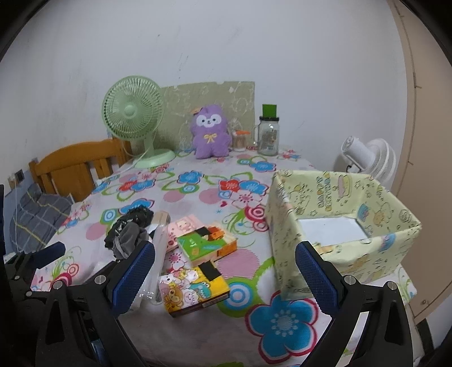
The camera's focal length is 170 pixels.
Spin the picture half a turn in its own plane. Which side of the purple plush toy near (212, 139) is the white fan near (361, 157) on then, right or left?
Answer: left
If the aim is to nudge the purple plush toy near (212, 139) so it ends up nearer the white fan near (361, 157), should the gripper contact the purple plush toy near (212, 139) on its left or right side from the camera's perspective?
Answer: left
